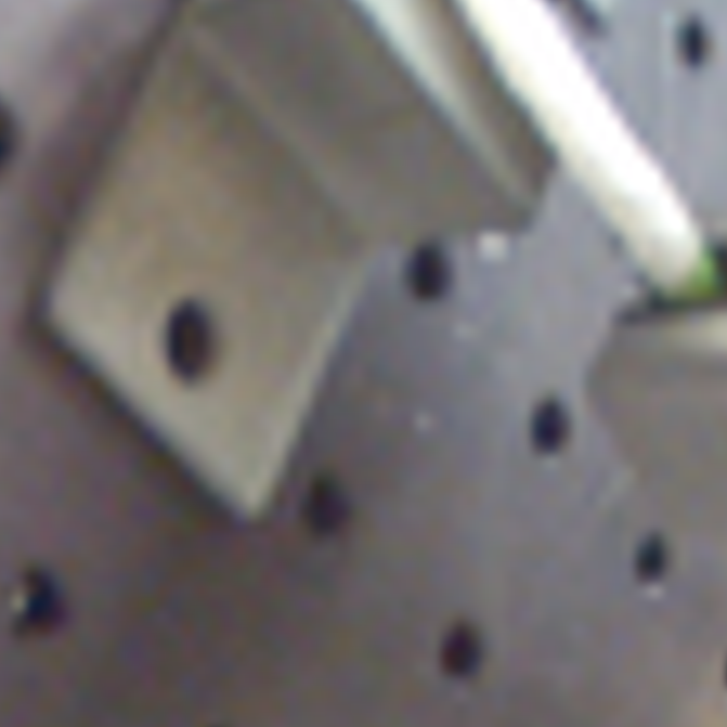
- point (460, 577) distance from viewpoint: 164 mm
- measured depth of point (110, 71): 134 mm
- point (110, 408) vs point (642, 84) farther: Point (642, 84)
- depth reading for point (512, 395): 168 mm
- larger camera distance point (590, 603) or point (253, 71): Point (590, 603)
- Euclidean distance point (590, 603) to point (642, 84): 53 mm
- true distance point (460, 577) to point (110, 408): 49 mm
